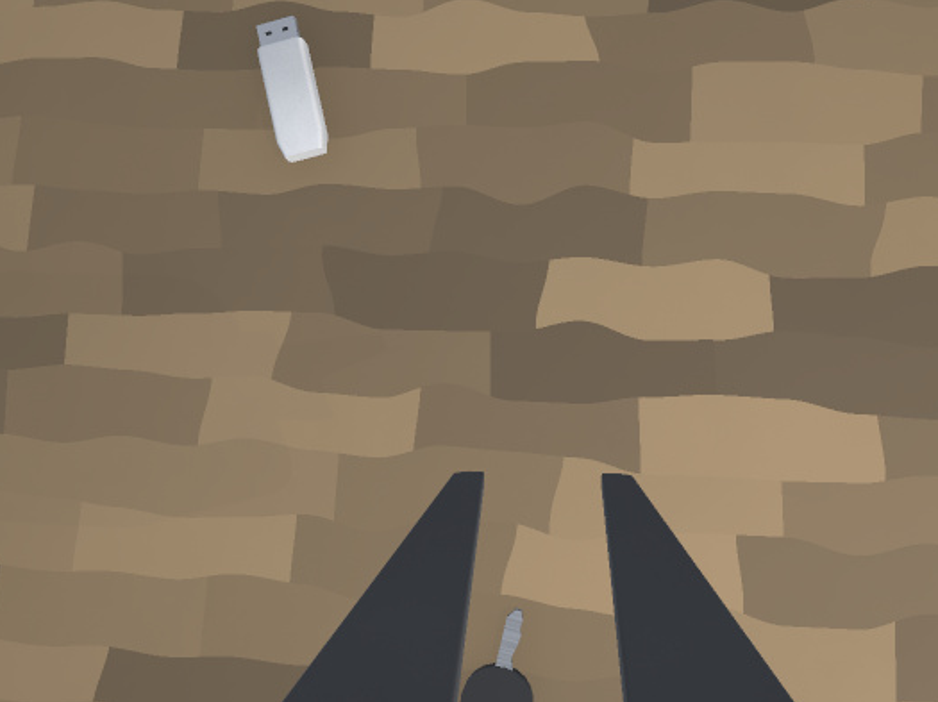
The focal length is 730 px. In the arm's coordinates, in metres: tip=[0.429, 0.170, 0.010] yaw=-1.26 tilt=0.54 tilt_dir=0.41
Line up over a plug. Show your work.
Plug: at (292, 90)
Going straight down, the gripper lands at: (557, 448)
Error right in the picture ≈ -0.095 m
Error up in the picture ≈ 0.123 m
Picture right, in the arm's axes = (cos(yaw), sin(yaw)) = (cos(-1.26), sin(-1.26)) = (0.306, -0.952)
Picture up, in the arm's axes = (-sin(yaw), cos(yaw)) = (0.952, 0.306)
Move = error right × picture right + error up × picture up = -0.095 × (0.306, -0.952) + 0.123 × (0.952, 0.306) = (0.088, 0.128) m
New position = tip + move = (0.429, 0.170) + (0.088, 0.128) = (0.517, 0.298) m
Length of the move = √(0.088² + 0.128²) = 0.155 m
Lined up to begin with (within 0.02 m)? 0.155 ≥ 0.02, so no
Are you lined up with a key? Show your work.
Key: at (499, 692)
Going straight down, the gripper lands at: (557, 448)
Error right in the picture ≈ -0.018 m
Error up in the picture ≈ -0.078 m
Picture right, in the arm's axes = (cos(yaw), sin(yaw)) = (cos(-1.26), sin(-1.26)) = (0.306, -0.952)
Picture up, in the arm's axes = (-sin(yaw), cos(yaw)) = (0.952, 0.306)
Move = error right × picture right + error up × picture up = -0.018 × (0.306, -0.952) + (-0.078) × (0.952, 0.306) = (-0.080, -0.007) m
New position = tip + move = (0.429, 0.170) + (-0.080, -0.007) = (0.349, 0.163) m
Length of the move = √((-0.080)² + (-0.007)²) = 0.080 m
Lined up (within 0.02 m)? 0.080 ≥ 0.02, so no
